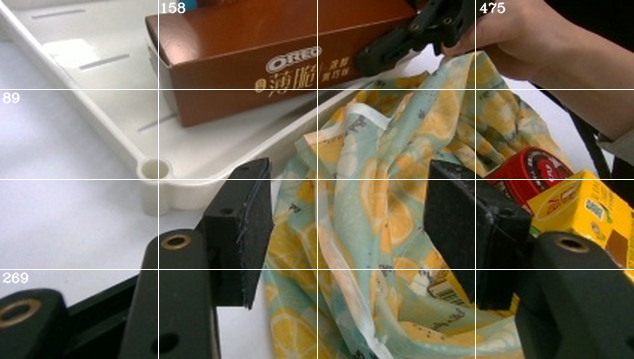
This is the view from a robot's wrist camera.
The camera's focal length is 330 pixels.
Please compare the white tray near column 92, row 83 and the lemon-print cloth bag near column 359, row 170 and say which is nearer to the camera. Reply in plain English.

The lemon-print cloth bag, it seems.

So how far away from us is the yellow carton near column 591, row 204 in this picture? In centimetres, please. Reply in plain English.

Close to 16.8 centimeters.

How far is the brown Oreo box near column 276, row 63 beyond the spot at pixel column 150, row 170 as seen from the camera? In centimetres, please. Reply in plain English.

About 5.8 centimeters.

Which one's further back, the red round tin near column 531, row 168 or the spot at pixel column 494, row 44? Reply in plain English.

The spot at pixel column 494, row 44 is farther.

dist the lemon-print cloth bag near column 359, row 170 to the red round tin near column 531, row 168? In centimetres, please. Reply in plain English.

Estimated: 15.0 centimeters.

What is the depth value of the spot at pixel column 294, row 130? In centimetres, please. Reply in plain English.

Estimated at 21.6 centimeters.

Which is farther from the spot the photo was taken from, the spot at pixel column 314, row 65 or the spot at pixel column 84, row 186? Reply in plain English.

The spot at pixel column 314, row 65 is farther.

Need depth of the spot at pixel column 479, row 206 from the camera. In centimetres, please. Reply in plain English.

Around 7.7 centimeters.

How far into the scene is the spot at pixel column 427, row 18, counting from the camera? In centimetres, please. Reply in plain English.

24.6 centimeters, roughly.

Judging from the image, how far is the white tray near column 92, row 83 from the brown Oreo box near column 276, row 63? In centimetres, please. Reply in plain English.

Estimated: 12.5 centimeters.

